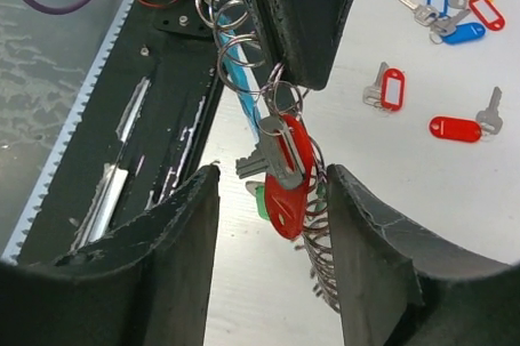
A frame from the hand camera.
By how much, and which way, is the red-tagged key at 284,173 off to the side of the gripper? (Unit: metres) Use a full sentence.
Measured left/right from the fingertips, the red-tagged key at 284,173 sits 0.004 metres right.
